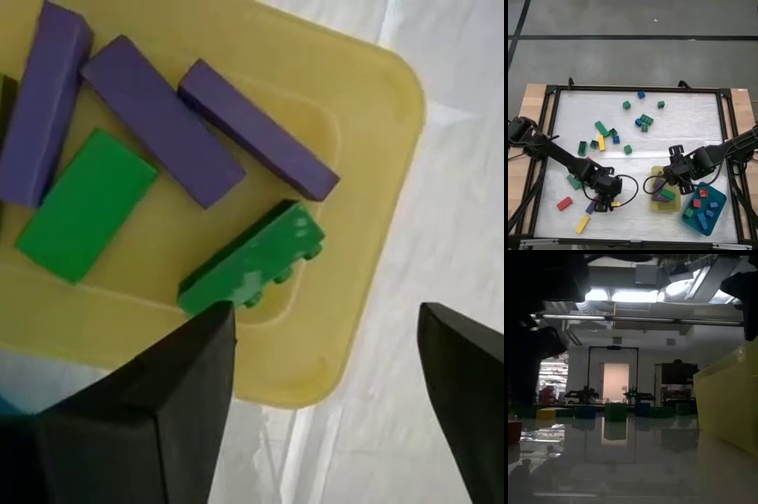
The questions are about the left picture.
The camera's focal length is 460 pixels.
30 centimetres forward along the gripper axis — would that still leave it short of the tray at (364,98)? Yes or no? -> No.
What lateral and vertical jog brings the TCP onto the line toward the tray at (364,98)? Answer in centimeters. -> 2.9 to the right, 4.8 up
